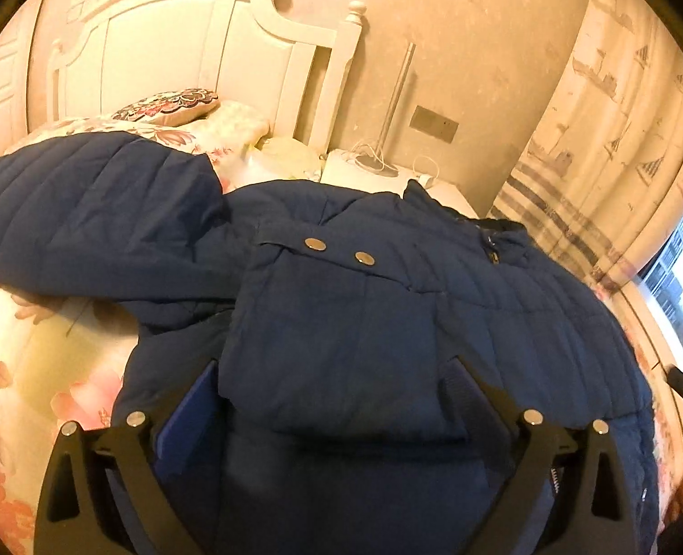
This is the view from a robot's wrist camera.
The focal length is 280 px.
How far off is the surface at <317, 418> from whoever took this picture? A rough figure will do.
96mm.
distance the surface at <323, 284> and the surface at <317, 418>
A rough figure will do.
65mm.
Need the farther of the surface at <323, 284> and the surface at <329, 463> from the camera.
The surface at <323, 284>.
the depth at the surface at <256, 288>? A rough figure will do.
120mm.
